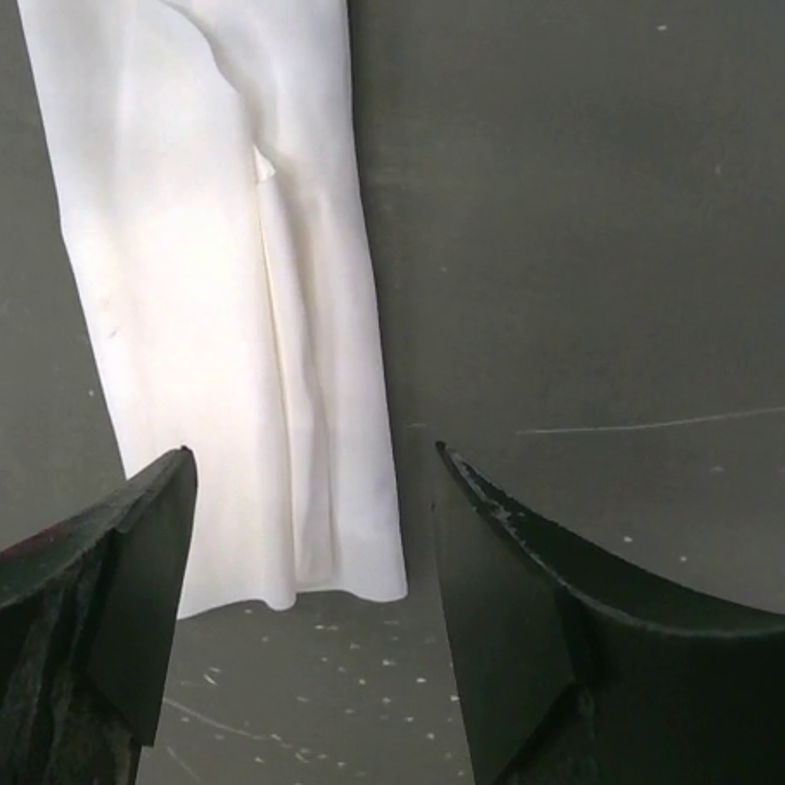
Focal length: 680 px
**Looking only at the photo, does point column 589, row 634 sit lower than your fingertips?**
yes

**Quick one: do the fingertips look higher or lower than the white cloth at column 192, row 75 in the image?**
lower

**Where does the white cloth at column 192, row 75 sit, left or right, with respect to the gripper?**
left

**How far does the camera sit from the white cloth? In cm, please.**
19.1 cm

